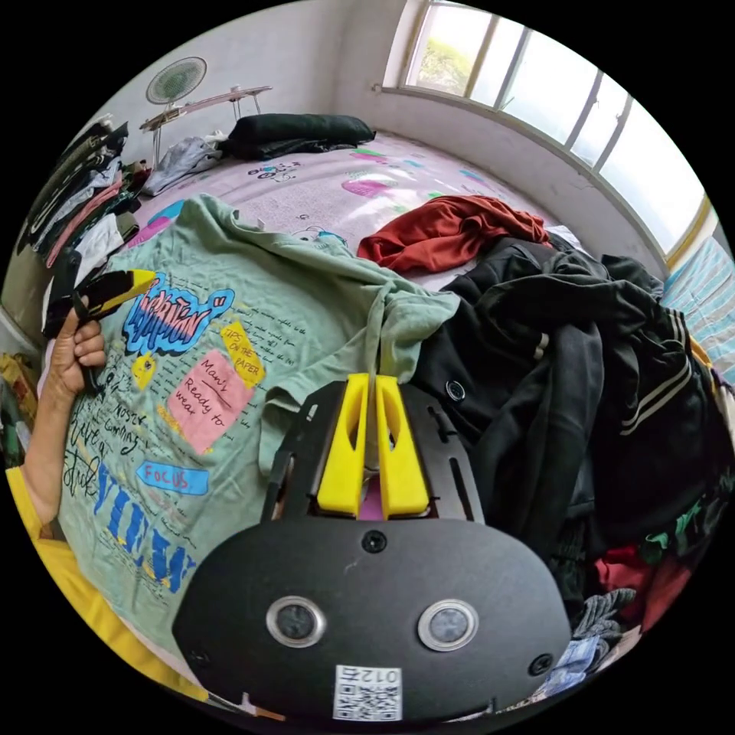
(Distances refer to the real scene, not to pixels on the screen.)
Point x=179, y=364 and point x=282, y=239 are 26.5 centimeters apart.
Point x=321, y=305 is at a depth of 31.2 centimeters.
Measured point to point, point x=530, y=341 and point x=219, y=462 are 41.9 centimeters apart.
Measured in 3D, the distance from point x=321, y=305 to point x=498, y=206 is 50.1 centimeters.
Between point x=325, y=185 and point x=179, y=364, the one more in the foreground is point x=179, y=364.
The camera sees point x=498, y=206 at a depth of 36.9 centimeters.
